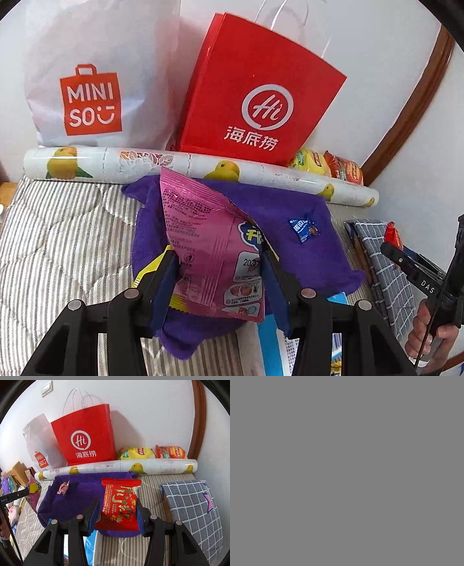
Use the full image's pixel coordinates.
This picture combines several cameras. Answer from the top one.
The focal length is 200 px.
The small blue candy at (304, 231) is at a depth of 338 millimeters.
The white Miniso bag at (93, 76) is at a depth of 165 millimeters.
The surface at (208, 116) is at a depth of 287 millimeters.
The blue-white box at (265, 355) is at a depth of 139 millimeters.
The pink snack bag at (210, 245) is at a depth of 105 millimeters.
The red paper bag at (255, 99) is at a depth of 275 millimeters.
